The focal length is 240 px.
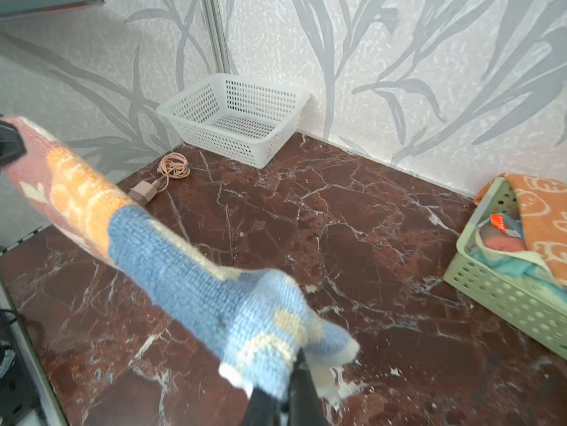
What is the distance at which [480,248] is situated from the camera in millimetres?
354

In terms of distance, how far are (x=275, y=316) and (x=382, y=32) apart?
0.589 m

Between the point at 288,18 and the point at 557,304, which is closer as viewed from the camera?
the point at 557,304

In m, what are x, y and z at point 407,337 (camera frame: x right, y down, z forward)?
(0.184, 0.172, 0.358)

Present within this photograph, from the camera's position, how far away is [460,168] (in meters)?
0.543

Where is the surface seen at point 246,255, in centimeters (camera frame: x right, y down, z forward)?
(-7.1, 7.7, 45.9)

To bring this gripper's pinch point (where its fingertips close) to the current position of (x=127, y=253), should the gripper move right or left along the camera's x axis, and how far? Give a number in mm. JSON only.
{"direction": "left", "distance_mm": 66}

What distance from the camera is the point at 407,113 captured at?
548mm

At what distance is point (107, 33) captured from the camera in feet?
1.787

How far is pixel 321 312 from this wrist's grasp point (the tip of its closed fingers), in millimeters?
315

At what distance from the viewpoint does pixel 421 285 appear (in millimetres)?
407

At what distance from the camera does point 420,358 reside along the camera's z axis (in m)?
0.341

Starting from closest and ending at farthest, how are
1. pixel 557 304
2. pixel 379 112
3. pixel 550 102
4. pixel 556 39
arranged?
pixel 557 304 → pixel 556 39 → pixel 550 102 → pixel 379 112

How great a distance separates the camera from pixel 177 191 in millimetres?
580

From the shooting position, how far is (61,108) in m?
0.537

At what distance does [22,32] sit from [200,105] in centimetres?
37.4

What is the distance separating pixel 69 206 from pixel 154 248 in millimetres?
81

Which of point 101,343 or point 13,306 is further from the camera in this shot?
point 13,306

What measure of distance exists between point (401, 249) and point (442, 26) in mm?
379

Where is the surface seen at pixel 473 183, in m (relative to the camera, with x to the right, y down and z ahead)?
(0.424, -0.062, 0.542)

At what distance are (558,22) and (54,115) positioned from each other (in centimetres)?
92.9

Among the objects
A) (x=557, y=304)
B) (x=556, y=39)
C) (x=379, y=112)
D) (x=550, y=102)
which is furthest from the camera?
(x=379, y=112)

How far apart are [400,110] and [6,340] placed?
832mm

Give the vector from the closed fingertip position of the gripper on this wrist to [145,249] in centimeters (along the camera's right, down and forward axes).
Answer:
(-5.6, -3.7, 0.6)

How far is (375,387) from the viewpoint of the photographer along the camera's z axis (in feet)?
1.057

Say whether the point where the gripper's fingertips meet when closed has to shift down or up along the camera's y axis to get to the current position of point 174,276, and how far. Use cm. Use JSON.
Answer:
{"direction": "up", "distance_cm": 2.8}

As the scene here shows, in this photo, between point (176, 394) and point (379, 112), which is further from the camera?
point (379, 112)
